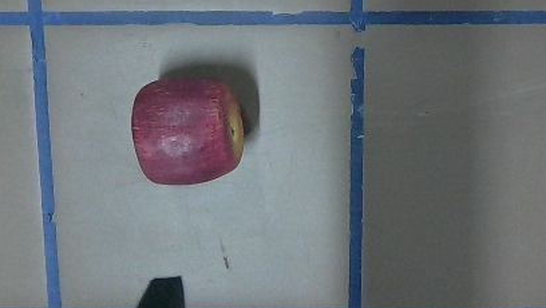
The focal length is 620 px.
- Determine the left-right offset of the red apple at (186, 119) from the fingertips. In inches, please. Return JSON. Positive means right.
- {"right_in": -4.1}
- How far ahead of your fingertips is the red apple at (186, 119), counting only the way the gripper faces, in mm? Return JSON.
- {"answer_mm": 249}
